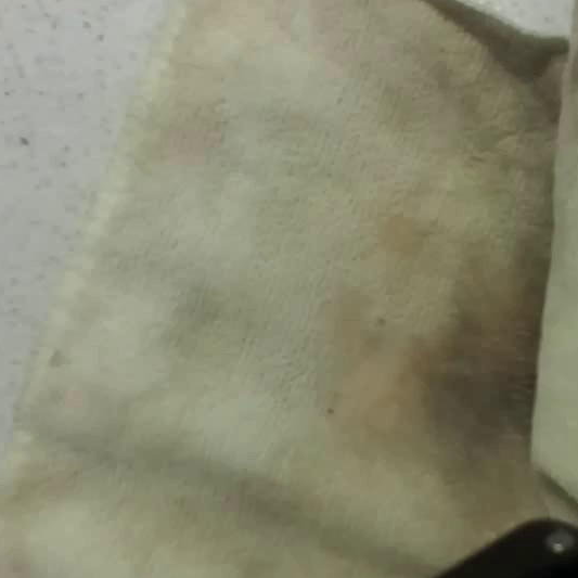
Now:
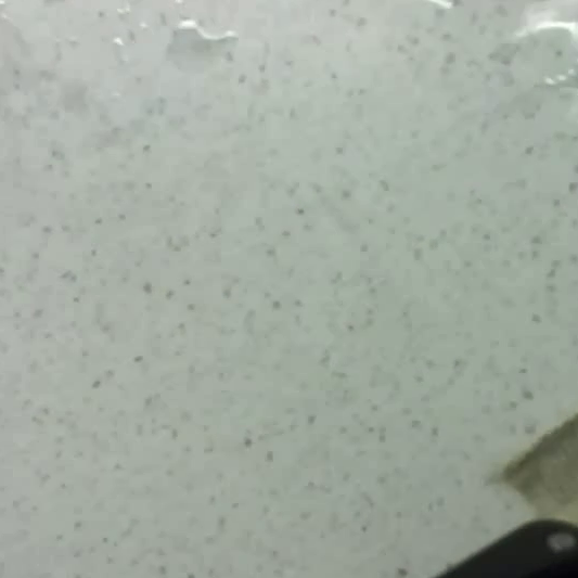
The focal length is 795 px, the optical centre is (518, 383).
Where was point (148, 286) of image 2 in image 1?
out of view
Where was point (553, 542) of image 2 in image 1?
on the gripper
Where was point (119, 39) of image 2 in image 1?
out of view
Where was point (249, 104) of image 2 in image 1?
out of view
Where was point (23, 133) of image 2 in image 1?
out of view
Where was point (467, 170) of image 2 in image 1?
out of view
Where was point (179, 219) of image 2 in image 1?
out of view
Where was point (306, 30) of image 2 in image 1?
out of view
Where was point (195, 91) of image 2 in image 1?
out of view
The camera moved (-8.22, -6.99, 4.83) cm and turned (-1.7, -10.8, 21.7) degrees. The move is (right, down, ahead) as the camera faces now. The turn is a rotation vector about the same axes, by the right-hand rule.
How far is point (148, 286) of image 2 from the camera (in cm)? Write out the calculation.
In image 1: out of view, so can't triangulate
Depth by eye ≈ 20.0 cm
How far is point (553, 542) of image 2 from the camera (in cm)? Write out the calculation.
In image 1: it moves with the camera, so can't triangulate
Depth by eye ≈ 11.8 cm
